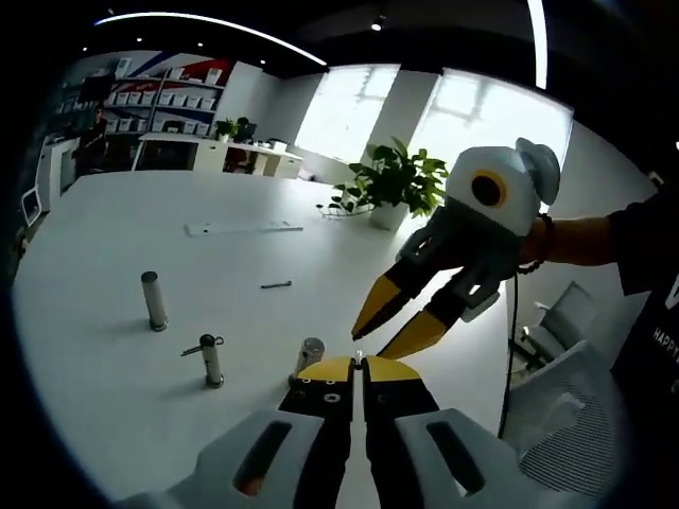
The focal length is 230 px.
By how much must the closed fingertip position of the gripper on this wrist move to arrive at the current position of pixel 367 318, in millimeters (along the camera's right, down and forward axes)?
(7, -18, 32)

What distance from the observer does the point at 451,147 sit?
2.239 meters

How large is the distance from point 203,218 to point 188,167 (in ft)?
8.695

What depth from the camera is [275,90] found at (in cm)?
408.3

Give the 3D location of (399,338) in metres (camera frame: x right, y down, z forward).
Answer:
(0.030, 0.051, 0.134)

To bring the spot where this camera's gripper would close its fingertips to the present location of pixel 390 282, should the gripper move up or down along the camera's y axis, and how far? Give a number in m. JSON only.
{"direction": "up", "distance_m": 0.041}

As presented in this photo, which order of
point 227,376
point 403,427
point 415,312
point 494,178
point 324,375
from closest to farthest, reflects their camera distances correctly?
point 403,427 < point 324,375 < point 494,178 < point 227,376 < point 415,312

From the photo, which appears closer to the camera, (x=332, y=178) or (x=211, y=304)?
(x=211, y=304)

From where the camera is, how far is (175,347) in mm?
163

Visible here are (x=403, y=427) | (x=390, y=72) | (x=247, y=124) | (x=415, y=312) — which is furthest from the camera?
(x=247, y=124)

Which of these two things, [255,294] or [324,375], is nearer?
[324,375]

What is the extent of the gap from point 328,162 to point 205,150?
2015 millimetres

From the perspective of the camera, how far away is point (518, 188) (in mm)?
108

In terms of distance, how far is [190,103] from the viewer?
2767 mm

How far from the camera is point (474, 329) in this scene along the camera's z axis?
0.418 meters

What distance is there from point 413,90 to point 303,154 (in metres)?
2.285

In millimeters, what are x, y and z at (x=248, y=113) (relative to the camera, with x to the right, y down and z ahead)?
(-2377, -3295, 3961)

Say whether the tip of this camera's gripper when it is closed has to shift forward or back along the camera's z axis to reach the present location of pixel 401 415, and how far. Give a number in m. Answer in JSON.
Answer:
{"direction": "back", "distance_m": 0.056}

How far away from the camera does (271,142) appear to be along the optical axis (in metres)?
3.245

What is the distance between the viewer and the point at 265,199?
26.67 inches

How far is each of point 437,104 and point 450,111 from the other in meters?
0.211

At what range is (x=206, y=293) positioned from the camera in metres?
0.249

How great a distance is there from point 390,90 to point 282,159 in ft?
6.169

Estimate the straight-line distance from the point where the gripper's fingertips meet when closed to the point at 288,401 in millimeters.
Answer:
57

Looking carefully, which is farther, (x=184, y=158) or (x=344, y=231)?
(x=184, y=158)

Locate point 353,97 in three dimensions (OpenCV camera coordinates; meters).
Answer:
(0.018, -2.678, 3.044)
